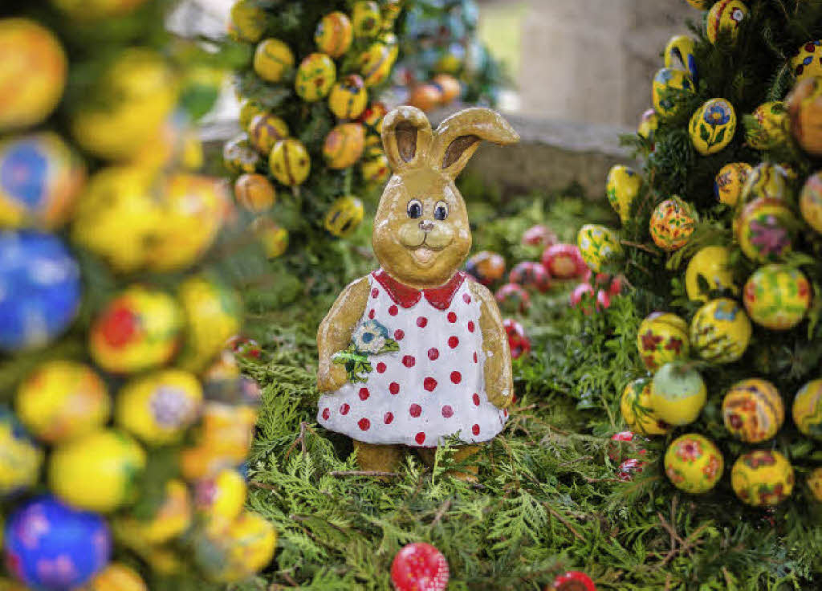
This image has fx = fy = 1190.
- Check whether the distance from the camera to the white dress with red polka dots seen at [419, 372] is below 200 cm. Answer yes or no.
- Yes
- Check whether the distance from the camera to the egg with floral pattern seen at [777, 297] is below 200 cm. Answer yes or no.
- Yes
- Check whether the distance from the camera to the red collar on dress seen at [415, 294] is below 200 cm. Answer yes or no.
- Yes
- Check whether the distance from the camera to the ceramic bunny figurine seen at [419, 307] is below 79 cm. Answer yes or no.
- No
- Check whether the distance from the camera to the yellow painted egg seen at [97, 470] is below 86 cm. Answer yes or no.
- Yes
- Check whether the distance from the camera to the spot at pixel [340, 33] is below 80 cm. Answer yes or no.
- No
